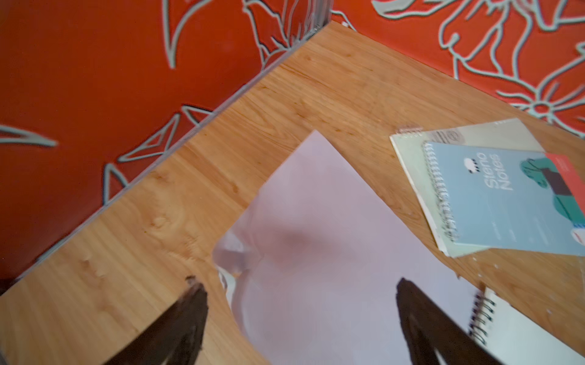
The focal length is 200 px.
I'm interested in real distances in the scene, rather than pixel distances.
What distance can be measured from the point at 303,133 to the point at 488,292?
0.314 metres

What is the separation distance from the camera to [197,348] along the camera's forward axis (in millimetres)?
86

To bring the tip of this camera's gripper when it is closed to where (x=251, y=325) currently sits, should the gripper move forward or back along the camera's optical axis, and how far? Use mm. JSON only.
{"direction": "forward", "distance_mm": 125}

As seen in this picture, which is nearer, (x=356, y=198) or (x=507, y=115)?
(x=356, y=198)

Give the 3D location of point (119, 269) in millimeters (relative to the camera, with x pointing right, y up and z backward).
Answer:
(-204, -100, -238)

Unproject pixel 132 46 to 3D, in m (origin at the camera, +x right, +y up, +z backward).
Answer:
(-0.188, 0.143, -0.237)

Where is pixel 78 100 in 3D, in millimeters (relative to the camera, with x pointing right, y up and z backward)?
(-235, 78, -222)

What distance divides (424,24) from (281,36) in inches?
11.45

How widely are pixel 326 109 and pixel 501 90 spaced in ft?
1.160

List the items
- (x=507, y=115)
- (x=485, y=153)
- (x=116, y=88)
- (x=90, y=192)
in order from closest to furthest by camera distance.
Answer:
(x=116, y=88) < (x=90, y=192) < (x=485, y=153) < (x=507, y=115)

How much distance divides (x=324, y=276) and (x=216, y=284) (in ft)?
0.414

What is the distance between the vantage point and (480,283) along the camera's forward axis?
25.2cm

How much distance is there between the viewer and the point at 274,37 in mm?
418

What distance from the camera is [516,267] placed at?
264mm

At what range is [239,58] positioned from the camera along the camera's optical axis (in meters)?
0.374

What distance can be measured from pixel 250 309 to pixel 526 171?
460mm

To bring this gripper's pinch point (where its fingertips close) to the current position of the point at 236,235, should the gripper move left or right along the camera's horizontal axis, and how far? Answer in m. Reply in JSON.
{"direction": "left", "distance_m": 0.074}

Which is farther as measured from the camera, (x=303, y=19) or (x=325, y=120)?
(x=303, y=19)

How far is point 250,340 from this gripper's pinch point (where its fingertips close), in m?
0.169

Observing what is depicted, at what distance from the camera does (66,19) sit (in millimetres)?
186

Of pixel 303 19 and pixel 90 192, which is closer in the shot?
pixel 90 192

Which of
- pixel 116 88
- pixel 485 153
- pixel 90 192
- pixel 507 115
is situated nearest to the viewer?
pixel 116 88

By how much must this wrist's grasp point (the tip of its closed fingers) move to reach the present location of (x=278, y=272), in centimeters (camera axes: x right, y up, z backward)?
(-1.9, -5.6, -15.0)

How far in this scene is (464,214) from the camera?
288mm

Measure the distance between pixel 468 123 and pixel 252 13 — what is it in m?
0.430

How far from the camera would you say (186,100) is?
328 mm

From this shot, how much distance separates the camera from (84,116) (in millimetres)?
233
